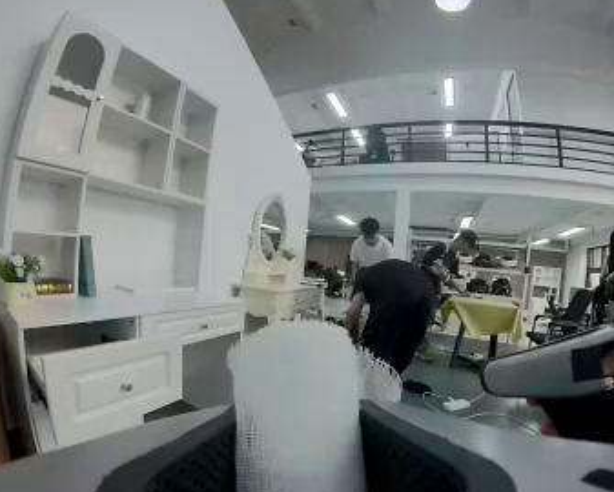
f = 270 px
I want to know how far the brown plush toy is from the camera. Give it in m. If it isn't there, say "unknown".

unknown

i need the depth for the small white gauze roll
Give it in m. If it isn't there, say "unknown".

0.07

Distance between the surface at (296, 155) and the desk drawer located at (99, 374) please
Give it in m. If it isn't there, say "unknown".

2.94

